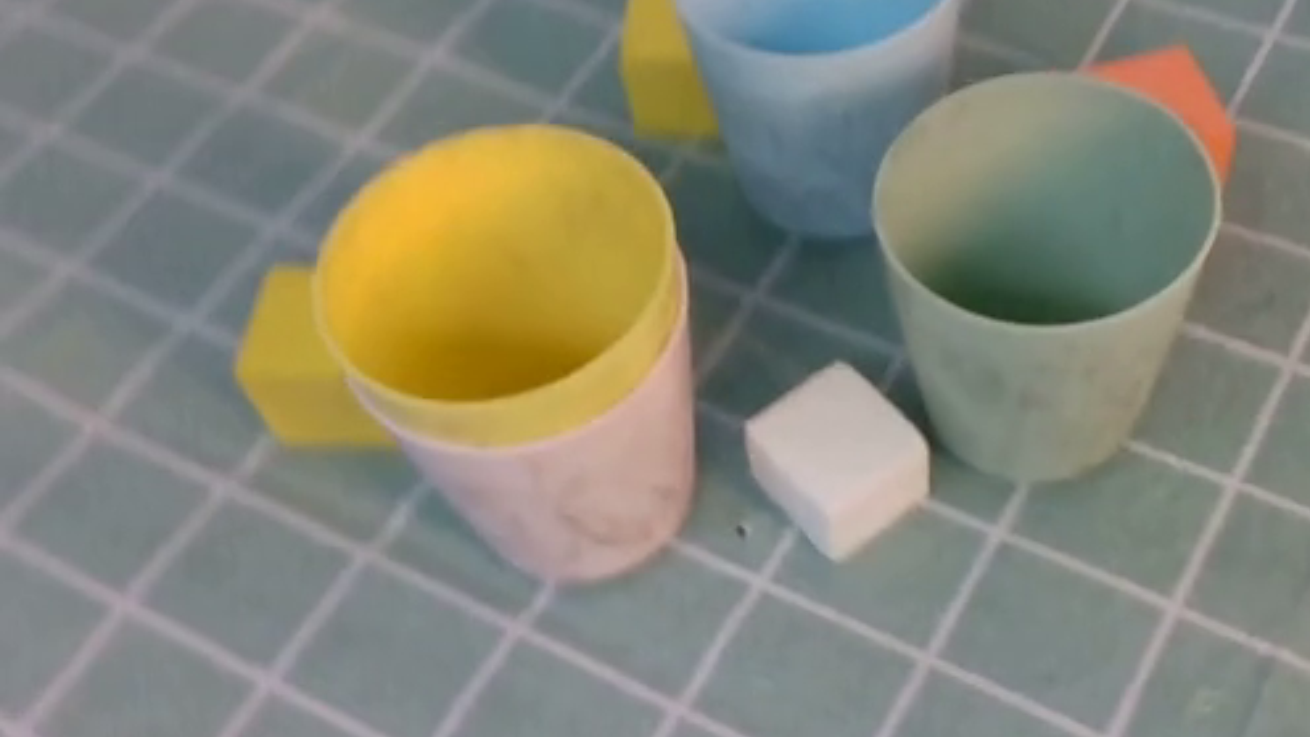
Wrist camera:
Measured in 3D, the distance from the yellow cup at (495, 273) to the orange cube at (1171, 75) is 0.20 m.
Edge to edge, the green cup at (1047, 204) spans 0.08 m.
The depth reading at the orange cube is 0.46 m.
